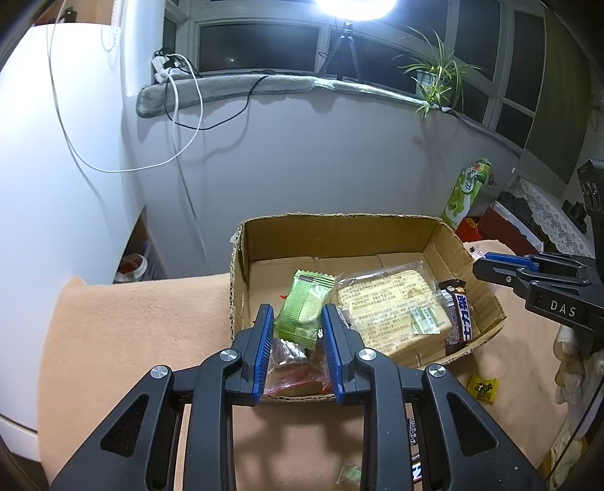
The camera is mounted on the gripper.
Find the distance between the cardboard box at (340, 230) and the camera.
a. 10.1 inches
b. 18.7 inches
a

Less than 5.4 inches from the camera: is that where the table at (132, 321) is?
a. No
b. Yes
a

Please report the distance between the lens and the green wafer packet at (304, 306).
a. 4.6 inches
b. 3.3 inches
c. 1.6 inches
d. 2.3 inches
a

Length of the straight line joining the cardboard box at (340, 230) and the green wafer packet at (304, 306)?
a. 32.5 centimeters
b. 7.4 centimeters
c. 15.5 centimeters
c

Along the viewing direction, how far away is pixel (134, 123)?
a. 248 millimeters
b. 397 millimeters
b

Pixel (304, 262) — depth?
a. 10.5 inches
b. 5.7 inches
a

